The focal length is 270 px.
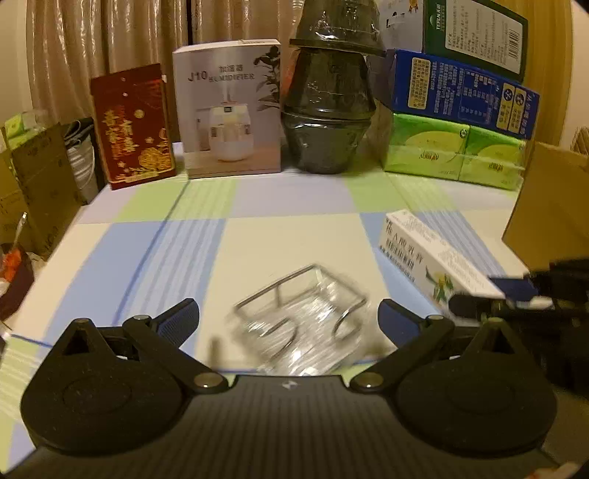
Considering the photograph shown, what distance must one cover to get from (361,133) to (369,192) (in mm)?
85

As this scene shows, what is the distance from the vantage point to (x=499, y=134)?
0.323 meters

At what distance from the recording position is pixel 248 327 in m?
0.186

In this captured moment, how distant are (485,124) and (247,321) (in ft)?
1.404

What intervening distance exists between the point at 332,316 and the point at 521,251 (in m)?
0.240

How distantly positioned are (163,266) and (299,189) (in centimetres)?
19.2

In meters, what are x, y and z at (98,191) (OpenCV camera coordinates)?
(-1.026, -0.232, 1.214)

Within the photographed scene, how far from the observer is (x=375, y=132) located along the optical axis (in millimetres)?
416

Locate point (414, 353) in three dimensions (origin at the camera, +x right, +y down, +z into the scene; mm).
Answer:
(37, 35, 70)

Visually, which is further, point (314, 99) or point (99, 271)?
point (314, 99)

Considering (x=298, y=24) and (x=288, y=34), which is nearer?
(x=298, y=24)

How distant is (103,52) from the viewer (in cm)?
87.4

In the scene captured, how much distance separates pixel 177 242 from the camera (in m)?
0.261

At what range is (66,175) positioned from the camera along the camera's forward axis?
2.759ft

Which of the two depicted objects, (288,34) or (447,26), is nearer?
(447,26)

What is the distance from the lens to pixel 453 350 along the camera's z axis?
0.079 m

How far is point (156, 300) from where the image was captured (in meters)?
0.201
